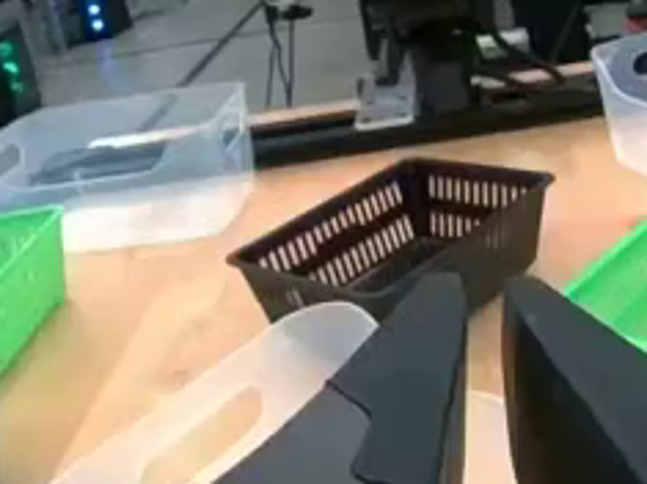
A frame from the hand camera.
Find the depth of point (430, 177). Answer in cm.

55.6 centimeters.

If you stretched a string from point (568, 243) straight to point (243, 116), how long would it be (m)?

0.294 meters.

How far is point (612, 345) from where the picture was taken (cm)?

8.2 centimeters.

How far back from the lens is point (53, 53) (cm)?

462.5 centimeters.

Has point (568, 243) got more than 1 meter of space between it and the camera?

No.

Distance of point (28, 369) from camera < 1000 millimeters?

Yes.

